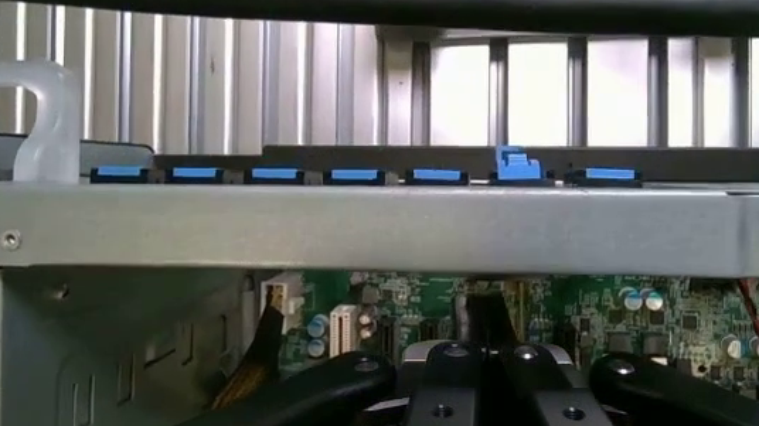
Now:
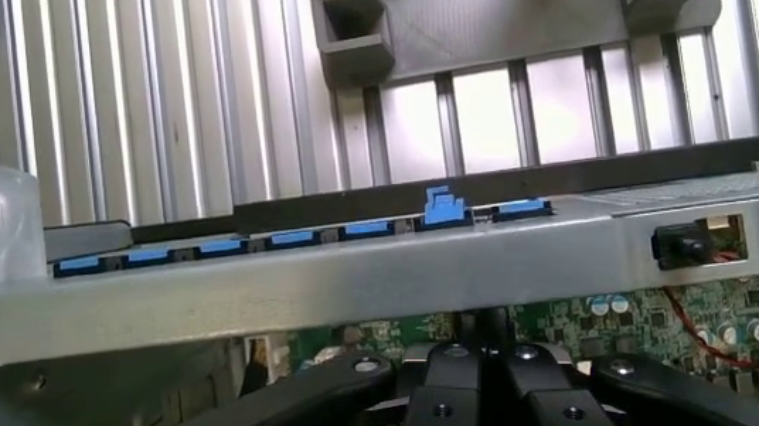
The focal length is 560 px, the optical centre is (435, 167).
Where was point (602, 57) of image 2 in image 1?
[668, 45]
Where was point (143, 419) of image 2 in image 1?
[157, 349]
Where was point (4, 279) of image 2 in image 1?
[37, 177]
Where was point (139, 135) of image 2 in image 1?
[174, 60]
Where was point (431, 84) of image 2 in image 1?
[485, 48]
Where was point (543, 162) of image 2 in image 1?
[591, 144]
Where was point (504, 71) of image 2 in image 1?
[563, 45]
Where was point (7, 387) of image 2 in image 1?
[31, 291]
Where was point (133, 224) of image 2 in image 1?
[157, 151]
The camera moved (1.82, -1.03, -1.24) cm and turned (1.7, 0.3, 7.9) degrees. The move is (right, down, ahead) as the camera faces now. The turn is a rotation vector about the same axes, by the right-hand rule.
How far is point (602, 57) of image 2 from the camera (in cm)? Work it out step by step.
Same point in image 1: (668, 45)
Lens distortion: small
With the camera's turn undone = (668, 45) rotated by (-1.7, -0.3, -7.9) degrees = (645, 32)
Parallax in x = 645 - 602 = 43 px
Pixels from centre = 645 - 435 = 210 px
Depth = (focal length × move right - pixels from centre × move ahead) / parallax = (560 × 1.82 - 210 × (-1.24)) / 43 = (1019.2 - (-260.4)) / 43 = 1279.6 / 43 = 29.8 cm
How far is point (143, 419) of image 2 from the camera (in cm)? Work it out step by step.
Same point in image 1: (157, 349)
Lens distortion: small
With the camera's turn undone = (157, 349) rotated by (-1.7, -0.3, -7.9) degrees = (179, 405)
Parallax in x = 179 - 143 = 36 px
Pixels from centre = 179 - 435 = -256 px
Depth = (focal length × move right - pixels from centre × move ahead) / parallax = (560 × 1.82 - (-256) × (-1.24)) / 36 = (1019.2 - 317.44) / 36 = 701.76 / 36 = 19.5 cm
